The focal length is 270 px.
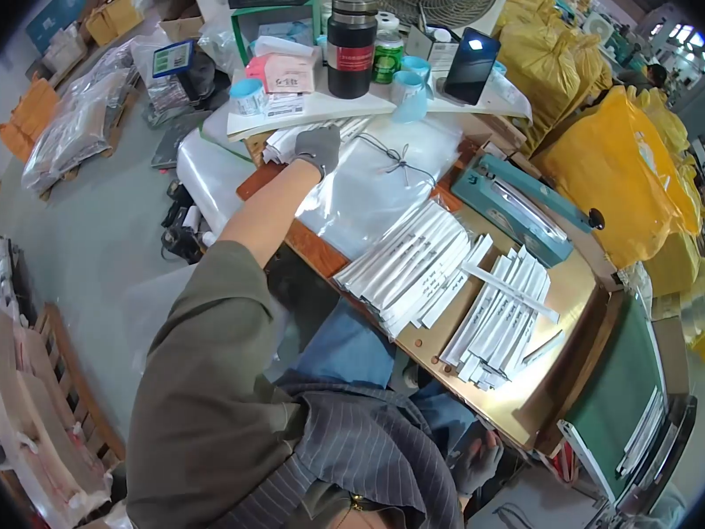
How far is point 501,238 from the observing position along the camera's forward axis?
0.53 metres

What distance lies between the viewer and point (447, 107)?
0.47 m

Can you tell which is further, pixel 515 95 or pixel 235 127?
pixel 515 95

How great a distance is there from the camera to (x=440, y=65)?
47.5 cm

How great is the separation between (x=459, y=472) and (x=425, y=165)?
0.61 metres

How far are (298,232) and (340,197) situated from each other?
0.10 m

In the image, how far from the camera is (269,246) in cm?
32.3

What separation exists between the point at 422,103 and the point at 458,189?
7.65 inches

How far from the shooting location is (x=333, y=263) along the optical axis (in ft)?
1.64

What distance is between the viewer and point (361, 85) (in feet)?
1.41

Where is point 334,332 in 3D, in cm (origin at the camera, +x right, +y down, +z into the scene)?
(-3.5, 13.2, 51.4)

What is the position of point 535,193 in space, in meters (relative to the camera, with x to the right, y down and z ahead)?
(0.349, -0.137, 0.416)

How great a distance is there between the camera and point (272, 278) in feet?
3.35

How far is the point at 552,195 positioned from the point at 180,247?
93.0 cm

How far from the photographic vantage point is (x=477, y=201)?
50.9cm

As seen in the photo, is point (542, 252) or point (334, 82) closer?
point (334, 82)

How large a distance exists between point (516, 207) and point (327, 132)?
1.306 ft

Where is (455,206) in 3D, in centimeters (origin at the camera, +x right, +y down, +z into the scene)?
(21.8, -12.3, 53.7)

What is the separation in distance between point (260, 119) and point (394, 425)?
1.770 feet

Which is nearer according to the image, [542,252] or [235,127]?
[235,127]

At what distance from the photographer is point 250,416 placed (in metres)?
0.15
